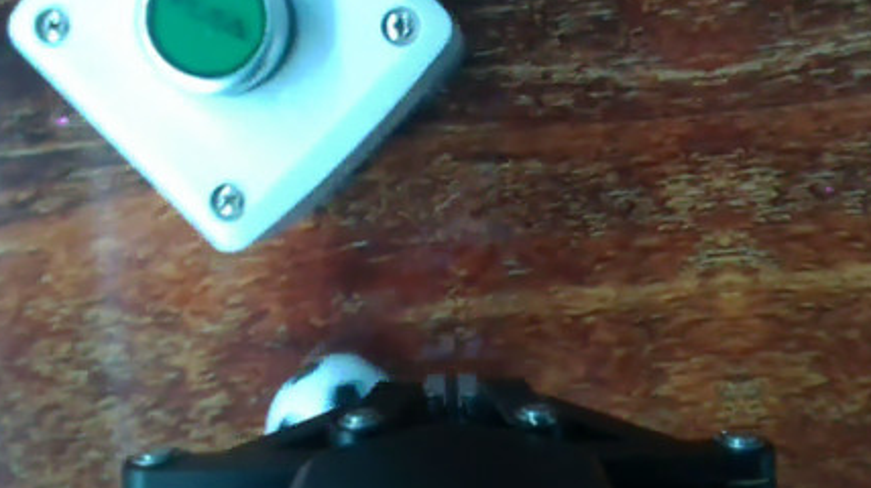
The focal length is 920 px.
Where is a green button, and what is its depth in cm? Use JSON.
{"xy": [204, 1], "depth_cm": 18.1}
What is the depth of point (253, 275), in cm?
26.8
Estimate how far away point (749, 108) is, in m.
0.261
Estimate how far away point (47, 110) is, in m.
0.270
